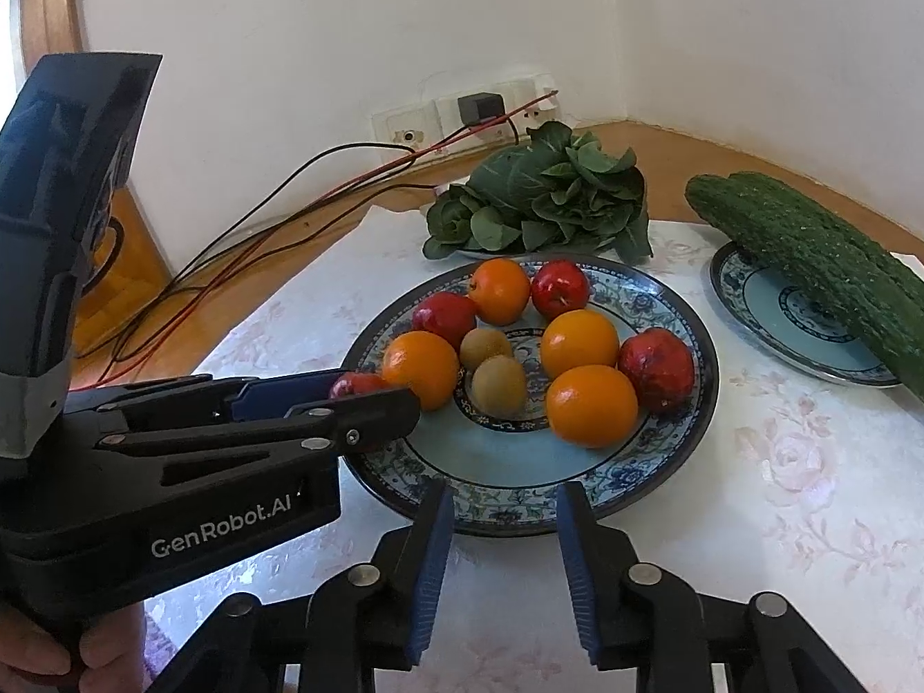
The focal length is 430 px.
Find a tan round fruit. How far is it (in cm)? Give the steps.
Position in the image: (500, 378)
Endpoints: (495, 416), (503, 356)
Apparent size = √((503 - 495)² + (416 - 356)²) = 61 px
Physical size ≈ 2.5 cm
Depth = focal length × physical size / apparent size = 430 × 2.5 / 61 = 17.6 cm
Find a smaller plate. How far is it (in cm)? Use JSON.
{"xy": [792, 325], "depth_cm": 19.7}
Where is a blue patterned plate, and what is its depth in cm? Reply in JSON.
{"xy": [504, 471], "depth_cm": 16.4}
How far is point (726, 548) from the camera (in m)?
0.130
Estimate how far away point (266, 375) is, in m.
0.244
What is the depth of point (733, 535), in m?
0.132
